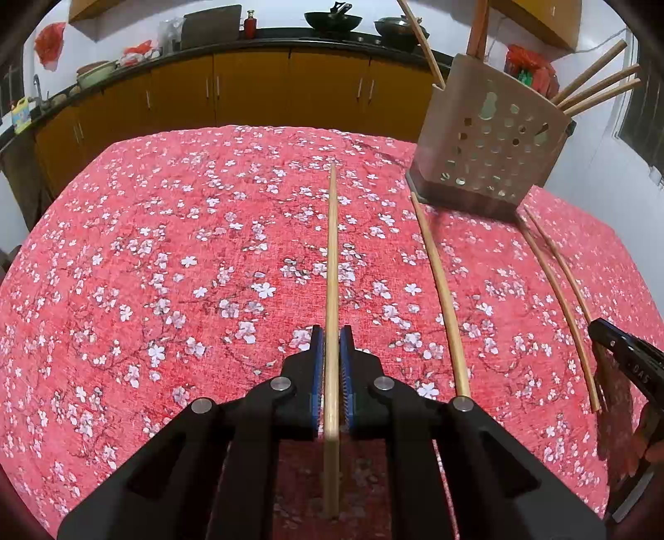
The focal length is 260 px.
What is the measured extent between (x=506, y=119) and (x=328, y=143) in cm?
19.9

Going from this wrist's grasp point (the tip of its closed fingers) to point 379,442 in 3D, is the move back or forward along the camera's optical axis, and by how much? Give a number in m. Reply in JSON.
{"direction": "back", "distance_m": 0.033}

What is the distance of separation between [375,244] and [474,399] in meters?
0.122

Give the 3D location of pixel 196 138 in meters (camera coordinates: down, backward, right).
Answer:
(-0.171, -0.268, -0.175)

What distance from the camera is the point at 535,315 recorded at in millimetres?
154

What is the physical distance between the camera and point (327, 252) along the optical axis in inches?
6.54

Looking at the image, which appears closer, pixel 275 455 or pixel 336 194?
pixel 275 455

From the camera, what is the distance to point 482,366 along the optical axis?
126 millimetres

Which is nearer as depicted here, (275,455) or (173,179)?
(275,455)

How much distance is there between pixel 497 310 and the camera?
0.154 metres

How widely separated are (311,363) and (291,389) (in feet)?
0.057

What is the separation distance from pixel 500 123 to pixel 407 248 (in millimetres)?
137

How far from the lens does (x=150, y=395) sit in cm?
9.3

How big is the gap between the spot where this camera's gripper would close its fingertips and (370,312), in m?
0.028

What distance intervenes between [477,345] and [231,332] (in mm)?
143

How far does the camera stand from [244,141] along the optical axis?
266 mm

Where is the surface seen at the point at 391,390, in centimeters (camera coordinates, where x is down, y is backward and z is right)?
(3.7, -7.2, 1.9)

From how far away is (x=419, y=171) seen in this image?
221mm

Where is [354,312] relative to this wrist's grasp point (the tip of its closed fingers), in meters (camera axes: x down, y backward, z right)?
(-0.011, -0.011, 0.013)

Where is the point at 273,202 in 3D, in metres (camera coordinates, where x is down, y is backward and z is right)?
(-0.054, -0.196, -0.046)

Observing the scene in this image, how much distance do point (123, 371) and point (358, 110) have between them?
1359 mm

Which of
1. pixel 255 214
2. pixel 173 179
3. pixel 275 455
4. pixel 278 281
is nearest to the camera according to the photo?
pixel 275 455

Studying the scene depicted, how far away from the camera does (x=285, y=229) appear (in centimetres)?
17.8

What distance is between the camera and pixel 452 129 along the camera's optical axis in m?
0.165

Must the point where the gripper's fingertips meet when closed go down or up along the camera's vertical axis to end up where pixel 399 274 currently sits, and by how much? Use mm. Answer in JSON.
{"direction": "up", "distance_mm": 32}

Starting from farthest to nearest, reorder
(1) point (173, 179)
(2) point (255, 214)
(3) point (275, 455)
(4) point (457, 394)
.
(1) point (173, 179)
(2) point (255, 214)
(4) point (457, 394)
(3) point (275, 455)

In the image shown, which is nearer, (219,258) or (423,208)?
(219,258)
